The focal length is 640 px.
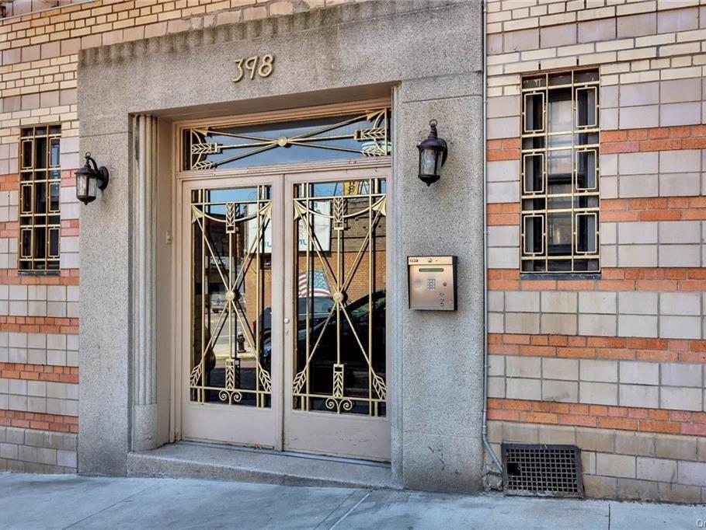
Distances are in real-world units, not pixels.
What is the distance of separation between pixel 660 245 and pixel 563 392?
1219 millimetres

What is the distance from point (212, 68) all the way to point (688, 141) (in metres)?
3.79

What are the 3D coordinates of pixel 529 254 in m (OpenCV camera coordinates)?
(1.29, -0.08, 4.64)

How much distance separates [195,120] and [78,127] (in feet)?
3.67

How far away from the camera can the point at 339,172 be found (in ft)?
17.9

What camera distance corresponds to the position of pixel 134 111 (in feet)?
19.0

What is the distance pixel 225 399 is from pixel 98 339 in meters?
1.30

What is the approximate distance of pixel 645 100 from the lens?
4339 millimetres

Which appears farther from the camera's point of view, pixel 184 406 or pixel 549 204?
pixel 184 406

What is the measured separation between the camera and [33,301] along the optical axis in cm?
626

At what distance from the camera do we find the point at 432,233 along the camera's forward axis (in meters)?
4.81

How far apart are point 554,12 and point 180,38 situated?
3153 mm

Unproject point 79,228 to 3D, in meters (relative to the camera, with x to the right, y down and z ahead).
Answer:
(-2.57, -0.34, 6.00)

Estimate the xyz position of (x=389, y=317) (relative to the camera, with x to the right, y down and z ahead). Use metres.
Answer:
(0.30, 0.43, 5.24)

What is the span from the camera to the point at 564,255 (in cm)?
457

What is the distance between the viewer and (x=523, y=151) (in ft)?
15.2

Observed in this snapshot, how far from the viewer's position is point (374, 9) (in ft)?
16.3

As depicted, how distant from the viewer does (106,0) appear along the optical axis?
5982 millimetres

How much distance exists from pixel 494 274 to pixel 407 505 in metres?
1.77

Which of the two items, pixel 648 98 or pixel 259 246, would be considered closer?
pixel 648 98
